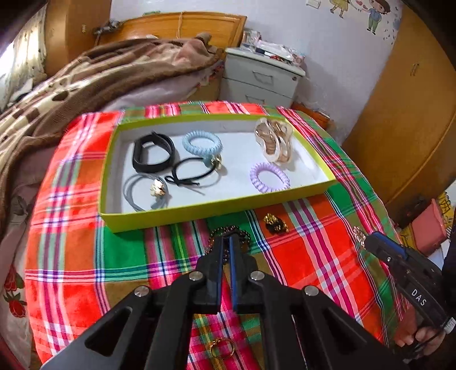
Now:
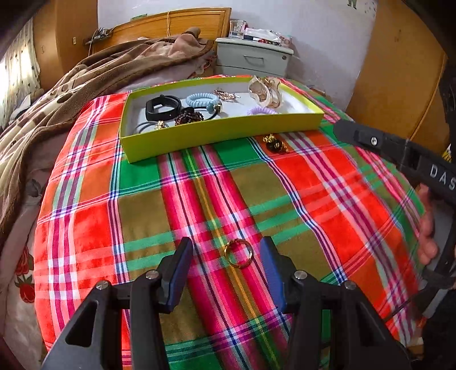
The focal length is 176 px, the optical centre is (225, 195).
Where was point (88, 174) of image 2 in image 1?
[70, 234]
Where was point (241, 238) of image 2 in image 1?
[226, 336]
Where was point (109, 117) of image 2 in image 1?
[94, 150]
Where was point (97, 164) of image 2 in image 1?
[78, 223]
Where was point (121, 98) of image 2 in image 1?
[111, 121]
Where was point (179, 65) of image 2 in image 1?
[183, 76]
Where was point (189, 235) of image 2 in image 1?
hidden
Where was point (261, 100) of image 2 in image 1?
[268, 150]
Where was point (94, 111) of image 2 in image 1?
[81, 133]
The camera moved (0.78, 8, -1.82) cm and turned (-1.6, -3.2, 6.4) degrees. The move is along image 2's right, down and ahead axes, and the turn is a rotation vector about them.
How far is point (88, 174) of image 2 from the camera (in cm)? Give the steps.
Same point in image 1: (70, 234)
Lens distortion: too large to triangulate
Estimated depth ≈ 15.6 cm
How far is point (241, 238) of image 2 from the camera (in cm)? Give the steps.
Same point in image 1: (226, 336)
Lens distortion: too large to triangulate
Estimated depth ≈ 13.3 cm
